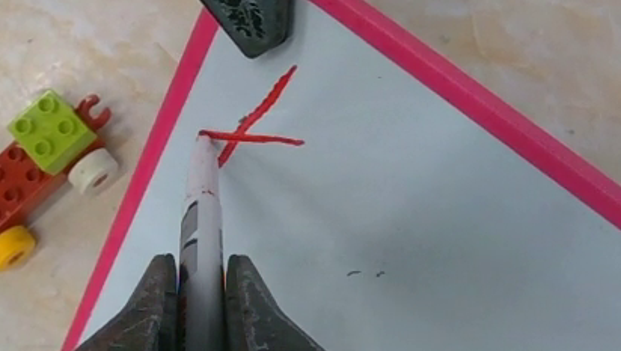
closer one (the surface at (163, 305), the surface at (50, 172)): The surface at (163, 305)
range to the surface at (499, 9): 15.6 inches
depth to the surface at (315, 124): 6.7 inches
